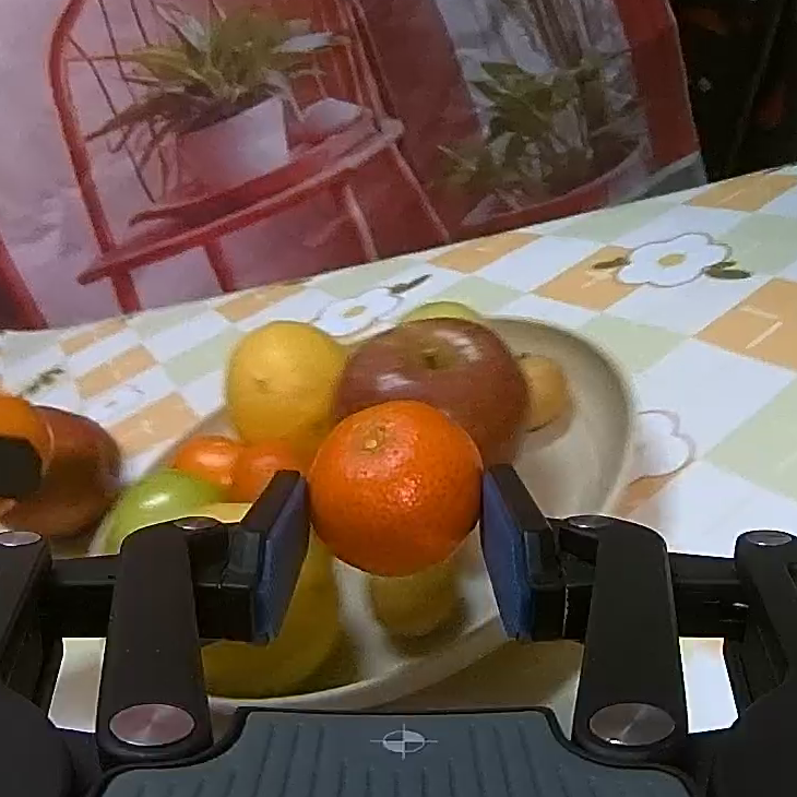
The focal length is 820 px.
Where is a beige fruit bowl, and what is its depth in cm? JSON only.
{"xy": [573, 465], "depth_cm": 26.1}
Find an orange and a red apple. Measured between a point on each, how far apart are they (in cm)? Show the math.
Orange: pixel (397, 470), depth ≈ 13.6 cm
Red apple: pixel (445, 361), depth ≈ 24.3 cm
Difference across the image ≈ 1.8 cm
Depth difference = 24.3 - 13.6 = 10.7 cm
Distance = √(difference across the image² + depth difference²) = √(1.8² + 10.7²) = 10.9 cm
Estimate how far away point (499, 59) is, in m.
1.114
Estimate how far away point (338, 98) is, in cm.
103.3
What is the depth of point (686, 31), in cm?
127.2
